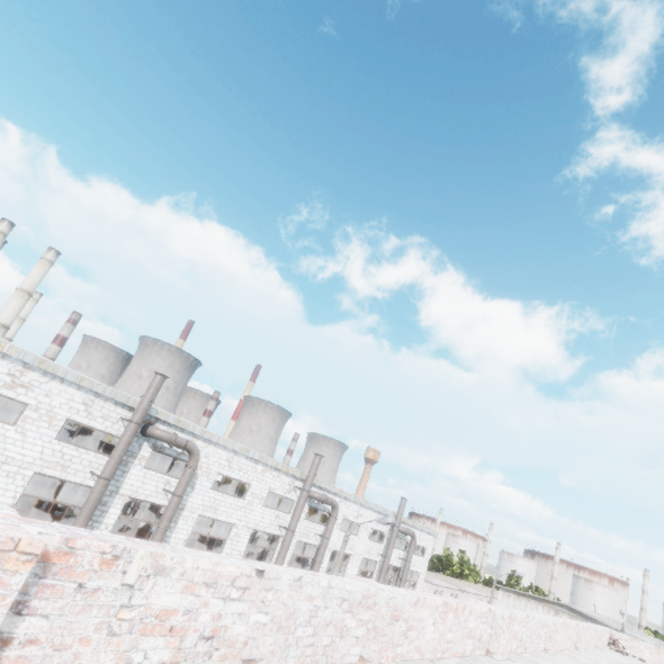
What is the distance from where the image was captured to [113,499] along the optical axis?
2124 centimetres

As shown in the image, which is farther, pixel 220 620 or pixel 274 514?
pixel 274 514

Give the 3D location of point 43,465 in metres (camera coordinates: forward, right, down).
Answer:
(19.20, -12.79, 6.13)

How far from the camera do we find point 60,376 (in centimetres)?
1951

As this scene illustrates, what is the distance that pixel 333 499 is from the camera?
31.4m

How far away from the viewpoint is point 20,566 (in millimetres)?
2248

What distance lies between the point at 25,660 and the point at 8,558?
747 millimetres

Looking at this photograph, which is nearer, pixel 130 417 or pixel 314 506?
pixel 130 417

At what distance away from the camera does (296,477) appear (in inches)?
1193

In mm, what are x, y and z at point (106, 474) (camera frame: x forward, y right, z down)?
(19900, -10453, 6837)

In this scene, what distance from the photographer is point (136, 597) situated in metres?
2.87

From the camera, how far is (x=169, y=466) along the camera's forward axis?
42.5 metres

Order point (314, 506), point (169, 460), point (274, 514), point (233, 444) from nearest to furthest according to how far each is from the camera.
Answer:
point (233, 444)
point (274, 514)
point (314, 506)
point (169, 460)

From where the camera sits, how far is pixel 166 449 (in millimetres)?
23303

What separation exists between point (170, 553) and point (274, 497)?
4014cm

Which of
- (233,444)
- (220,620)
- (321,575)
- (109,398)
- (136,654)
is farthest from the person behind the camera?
(233,444)

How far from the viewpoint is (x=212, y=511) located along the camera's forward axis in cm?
2528

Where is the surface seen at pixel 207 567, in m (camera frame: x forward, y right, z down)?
(3.26, -0.97, 1.88)

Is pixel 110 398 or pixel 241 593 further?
pixel 110 398

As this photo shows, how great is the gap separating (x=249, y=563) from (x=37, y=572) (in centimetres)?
173

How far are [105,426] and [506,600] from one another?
55833mm

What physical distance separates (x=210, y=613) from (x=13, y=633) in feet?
4.37

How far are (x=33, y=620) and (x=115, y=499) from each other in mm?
22063
